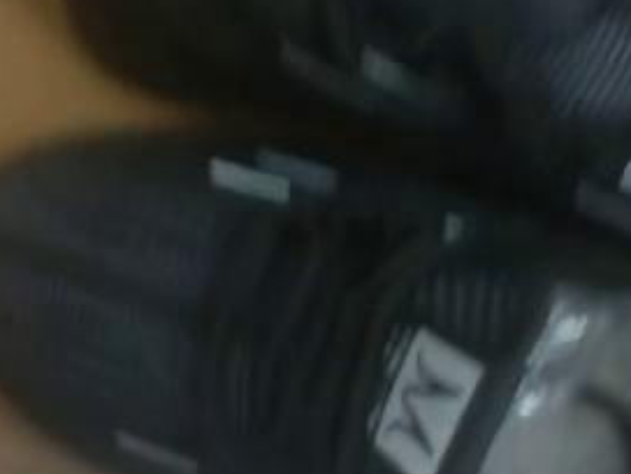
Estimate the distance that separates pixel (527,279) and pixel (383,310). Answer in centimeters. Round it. approx. 3 cm
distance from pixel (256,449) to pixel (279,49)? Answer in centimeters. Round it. approx. 10 cm
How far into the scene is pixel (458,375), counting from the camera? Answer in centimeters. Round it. approx. 29 cm
